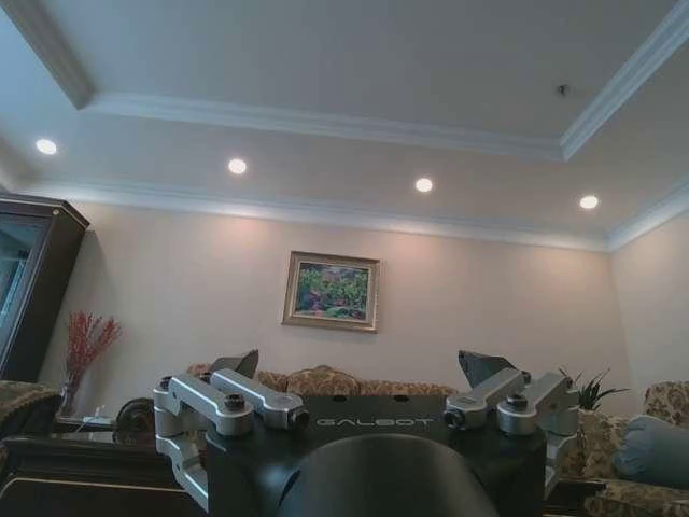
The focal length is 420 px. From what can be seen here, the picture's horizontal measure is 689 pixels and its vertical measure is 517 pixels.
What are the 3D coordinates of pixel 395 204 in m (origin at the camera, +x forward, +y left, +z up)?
(3.860, -0.515, 0.519)

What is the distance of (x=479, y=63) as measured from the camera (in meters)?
2.48

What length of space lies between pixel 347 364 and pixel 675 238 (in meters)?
2.79

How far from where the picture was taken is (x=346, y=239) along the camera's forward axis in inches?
151.22

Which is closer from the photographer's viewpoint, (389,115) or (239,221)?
(389,115)

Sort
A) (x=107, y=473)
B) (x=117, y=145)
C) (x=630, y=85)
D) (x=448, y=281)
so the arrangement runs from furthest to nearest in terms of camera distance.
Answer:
(x=448, y=281) > (x=117, y=145) > (x=630, y=85) > (x=107, y=473)

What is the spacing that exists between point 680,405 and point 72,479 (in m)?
2.66

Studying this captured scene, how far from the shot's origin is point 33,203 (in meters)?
3.25

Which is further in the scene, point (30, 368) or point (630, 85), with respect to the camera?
point (30, 368)

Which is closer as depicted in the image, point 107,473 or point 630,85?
point 107,473

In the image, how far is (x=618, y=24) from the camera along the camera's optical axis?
2.19 meters

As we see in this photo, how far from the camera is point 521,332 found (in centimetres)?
362.7

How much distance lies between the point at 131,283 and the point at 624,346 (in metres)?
4.29

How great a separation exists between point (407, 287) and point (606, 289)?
187.2 centimetres

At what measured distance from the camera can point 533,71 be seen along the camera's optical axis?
2512 millimetres

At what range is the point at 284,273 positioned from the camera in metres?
3.68

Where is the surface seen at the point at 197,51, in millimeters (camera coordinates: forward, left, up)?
(2563, 869, 1286)

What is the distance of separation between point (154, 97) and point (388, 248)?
222.0 cm

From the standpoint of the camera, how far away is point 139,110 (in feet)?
9.69

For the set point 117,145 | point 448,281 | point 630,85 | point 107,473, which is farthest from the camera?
point 448,281

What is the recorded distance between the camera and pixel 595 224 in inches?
154.59

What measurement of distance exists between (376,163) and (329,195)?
0.66 meters

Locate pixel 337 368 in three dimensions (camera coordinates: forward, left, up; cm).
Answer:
(340.7, 1.5, -87.5)
